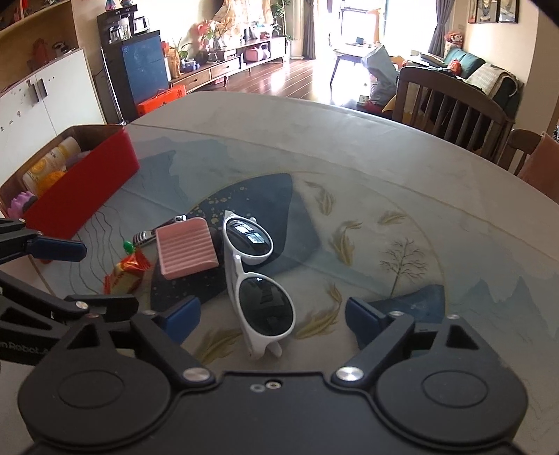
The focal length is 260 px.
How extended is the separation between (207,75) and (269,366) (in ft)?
9.720

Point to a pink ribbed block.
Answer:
(187, 249)

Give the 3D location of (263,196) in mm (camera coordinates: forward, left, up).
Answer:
(258, 10, 43)

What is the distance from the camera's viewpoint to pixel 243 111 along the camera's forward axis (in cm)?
40.0

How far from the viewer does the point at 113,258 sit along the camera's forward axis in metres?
0.210

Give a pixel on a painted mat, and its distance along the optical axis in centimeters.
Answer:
(384, 224), 22.9 centimeters

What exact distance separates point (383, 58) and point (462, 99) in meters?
1.465

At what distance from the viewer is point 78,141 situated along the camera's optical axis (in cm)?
32.2

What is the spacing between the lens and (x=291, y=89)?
2.635 meters

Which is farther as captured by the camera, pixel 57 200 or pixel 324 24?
pixel 324 24

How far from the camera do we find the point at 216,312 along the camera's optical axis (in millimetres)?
179

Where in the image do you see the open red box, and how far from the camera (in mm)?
(80,196), 227 mm

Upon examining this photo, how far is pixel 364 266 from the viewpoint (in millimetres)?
201

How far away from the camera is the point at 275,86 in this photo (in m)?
2.725

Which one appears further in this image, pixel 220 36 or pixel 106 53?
pixel 220 36

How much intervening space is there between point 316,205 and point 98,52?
8.020 ft

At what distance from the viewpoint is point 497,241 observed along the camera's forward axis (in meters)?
0.210

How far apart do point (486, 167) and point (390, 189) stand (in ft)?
0.742

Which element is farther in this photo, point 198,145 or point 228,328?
point 198,145

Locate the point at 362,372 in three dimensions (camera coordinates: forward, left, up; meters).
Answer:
(0.058, -0.023, -0.034)
